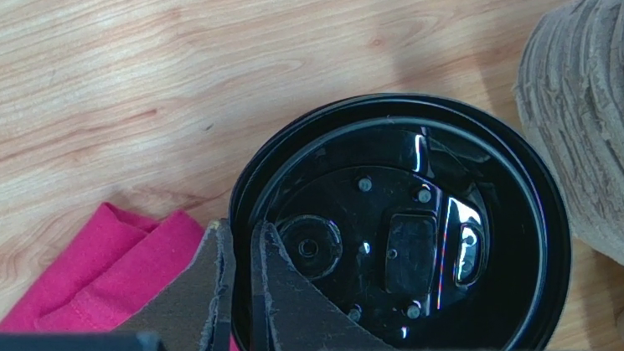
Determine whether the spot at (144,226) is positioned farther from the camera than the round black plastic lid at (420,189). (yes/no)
yes
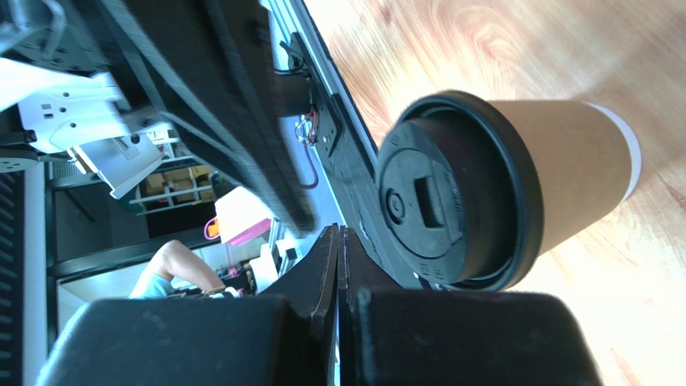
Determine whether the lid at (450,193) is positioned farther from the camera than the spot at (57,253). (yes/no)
no
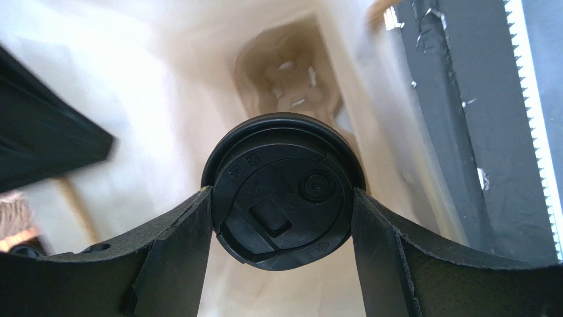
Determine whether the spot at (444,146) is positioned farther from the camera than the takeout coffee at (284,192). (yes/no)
yes
